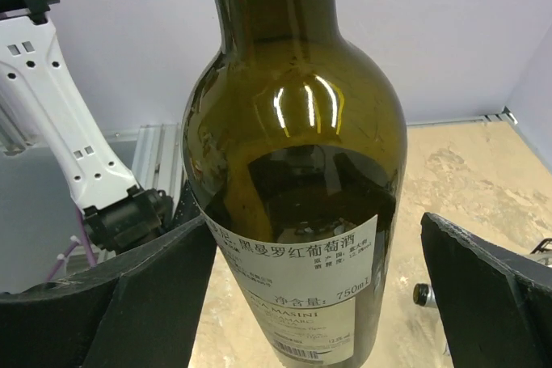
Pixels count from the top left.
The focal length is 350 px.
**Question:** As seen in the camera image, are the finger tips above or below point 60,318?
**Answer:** Above

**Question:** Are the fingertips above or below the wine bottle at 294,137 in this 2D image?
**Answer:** Below

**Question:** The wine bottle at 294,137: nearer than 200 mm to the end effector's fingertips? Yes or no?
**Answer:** Yes

